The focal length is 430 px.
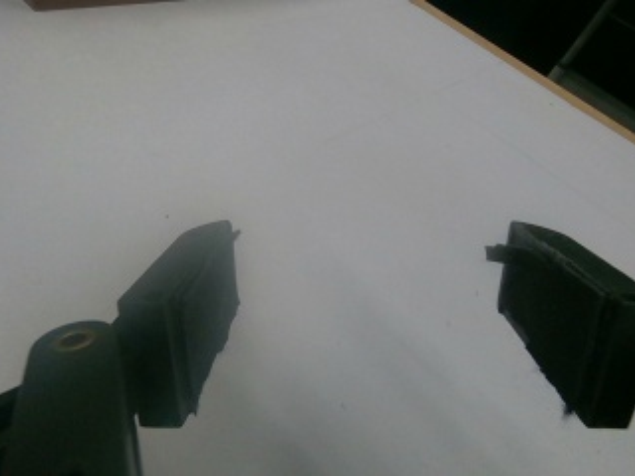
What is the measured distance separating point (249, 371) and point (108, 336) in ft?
0.279

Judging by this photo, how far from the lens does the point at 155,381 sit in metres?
0.070

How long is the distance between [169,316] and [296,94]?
8.73 inches

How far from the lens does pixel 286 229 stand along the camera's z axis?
7.54 inches

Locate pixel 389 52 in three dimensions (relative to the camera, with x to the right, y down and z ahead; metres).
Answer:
(0.059, -0.151, 0.347)

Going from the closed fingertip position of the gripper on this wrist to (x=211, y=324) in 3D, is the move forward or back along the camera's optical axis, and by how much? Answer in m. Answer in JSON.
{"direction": "back", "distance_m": 0.028}

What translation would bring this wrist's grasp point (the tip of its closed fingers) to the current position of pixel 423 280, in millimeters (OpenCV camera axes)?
(35, 13, 83)

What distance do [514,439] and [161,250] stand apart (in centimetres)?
15.0

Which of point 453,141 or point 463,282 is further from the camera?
point 453,141

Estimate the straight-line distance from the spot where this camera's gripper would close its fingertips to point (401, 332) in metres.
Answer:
0.072

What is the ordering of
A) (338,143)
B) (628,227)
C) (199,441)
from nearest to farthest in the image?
(199,441) → (338,143) → (628,227)

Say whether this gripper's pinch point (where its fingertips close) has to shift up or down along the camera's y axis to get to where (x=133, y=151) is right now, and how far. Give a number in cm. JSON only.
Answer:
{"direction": "up", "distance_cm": 4.5}

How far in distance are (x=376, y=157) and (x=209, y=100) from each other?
0.097 metres

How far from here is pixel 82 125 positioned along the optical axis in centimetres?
19.6

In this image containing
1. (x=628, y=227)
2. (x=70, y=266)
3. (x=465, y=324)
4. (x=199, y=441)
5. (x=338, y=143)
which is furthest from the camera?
(x=628, y=227)

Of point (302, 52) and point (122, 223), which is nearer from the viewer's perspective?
point (122, 223)

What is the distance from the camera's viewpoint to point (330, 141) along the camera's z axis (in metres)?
0.244

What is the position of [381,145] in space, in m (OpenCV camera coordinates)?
(0.039, -0.055, 0.256)

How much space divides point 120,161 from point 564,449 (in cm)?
21.4

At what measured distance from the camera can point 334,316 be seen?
169 mm

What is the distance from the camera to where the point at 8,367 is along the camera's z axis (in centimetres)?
12.7

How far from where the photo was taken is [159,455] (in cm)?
12.3

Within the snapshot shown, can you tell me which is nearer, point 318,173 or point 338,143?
point 318,173

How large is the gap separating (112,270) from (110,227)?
20 mm

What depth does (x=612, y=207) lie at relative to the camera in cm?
29.4

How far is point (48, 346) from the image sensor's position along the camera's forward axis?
0.064 metres

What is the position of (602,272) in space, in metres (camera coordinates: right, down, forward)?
(0.050, 0.006, 0.073)
